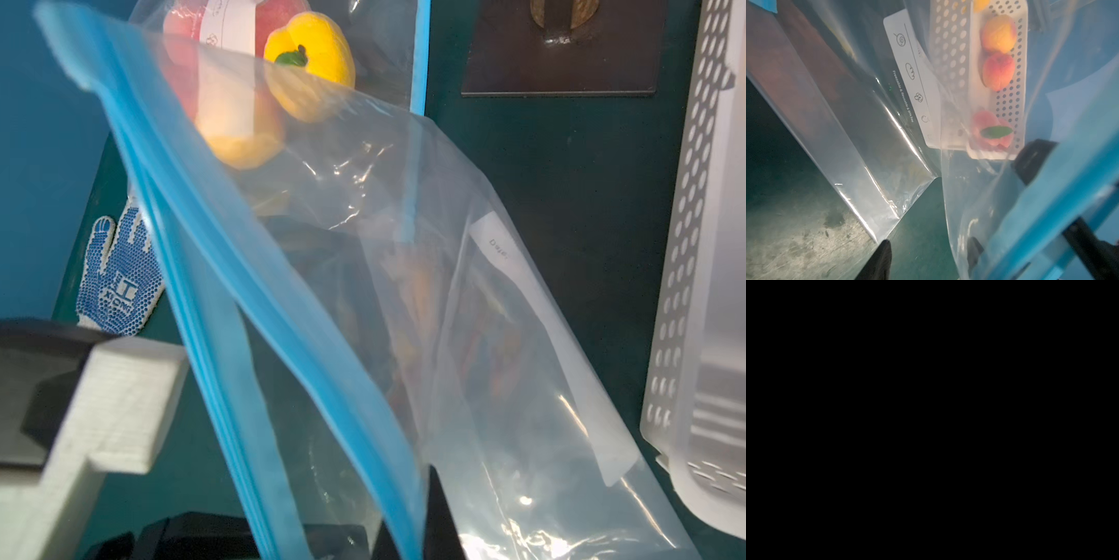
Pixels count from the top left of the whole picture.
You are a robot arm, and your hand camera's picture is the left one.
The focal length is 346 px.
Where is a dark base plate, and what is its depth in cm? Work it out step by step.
Position in the image: (558, 71)
Opposite edges: (470, 49), (661, 49)
Span in pixels = 661 - 470 = 191 px
Physical span: about 14.2 cm
Depth = focal length * physical span / span in pixels = 346 * 14.2 / 191 = 25.7 cm
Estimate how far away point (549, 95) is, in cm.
27.3
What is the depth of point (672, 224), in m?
0.219
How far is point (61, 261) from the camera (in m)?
0.458
